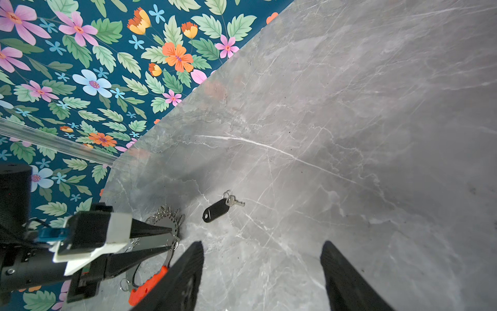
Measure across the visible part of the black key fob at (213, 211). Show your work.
True span ≈ 4.5 cm
Opposite edges: (202, 218), (226, 204)
Apparent span = √((226 − 202)² + (218 − 204)²) = 28 px
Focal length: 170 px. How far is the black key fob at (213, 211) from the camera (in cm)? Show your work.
Distance from the camera = focal length × true span ÷ apparent span = 170 × 4.5 ÷ 28 = 27.3 cm
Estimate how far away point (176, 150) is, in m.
0.436
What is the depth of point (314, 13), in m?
0.315
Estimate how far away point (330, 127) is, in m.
0.213
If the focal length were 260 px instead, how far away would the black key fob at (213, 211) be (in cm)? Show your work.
Distance from the camera = focal length × true span ÷ apparent span = 260 × 4.5 ÷ 28 = 41.8 cm
